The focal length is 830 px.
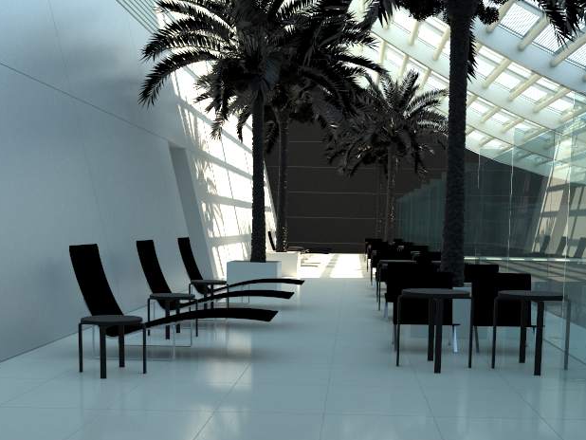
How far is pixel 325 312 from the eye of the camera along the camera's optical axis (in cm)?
1332

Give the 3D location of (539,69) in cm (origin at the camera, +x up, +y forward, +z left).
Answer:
(395, 2232, -654)

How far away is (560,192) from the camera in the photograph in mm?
9884

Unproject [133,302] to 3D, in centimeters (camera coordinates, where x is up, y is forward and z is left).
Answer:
(-133, 1330, 254)

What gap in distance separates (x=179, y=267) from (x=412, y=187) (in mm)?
25443

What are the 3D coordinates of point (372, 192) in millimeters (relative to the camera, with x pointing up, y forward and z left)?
(1297, 41293, -3930)

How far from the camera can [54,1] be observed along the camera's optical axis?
13.0 meters

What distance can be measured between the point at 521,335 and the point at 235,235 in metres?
18.2

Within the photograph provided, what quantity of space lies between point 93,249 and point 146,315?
3.52 meters

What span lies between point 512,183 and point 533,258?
980 mm

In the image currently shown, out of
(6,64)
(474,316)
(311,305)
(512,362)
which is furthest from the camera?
(311,305)

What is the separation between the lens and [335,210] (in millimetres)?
41444

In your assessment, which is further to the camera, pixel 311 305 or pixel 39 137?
pixel 311 305

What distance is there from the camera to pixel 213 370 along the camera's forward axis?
789 cm

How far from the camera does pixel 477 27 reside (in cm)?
2245

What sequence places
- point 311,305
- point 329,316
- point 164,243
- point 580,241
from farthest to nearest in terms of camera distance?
point 164,243
point 311,305
point 329,316
point 580,241

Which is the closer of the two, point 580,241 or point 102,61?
point 580,241

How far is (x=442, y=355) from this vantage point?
8.98 metres

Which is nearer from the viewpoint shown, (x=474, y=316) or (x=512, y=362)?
(x=512, y=362)

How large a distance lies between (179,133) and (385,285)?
20.4ft

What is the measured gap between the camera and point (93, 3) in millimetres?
15292

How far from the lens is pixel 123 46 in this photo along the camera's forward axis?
16.8 m

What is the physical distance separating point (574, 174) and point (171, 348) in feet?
15.4
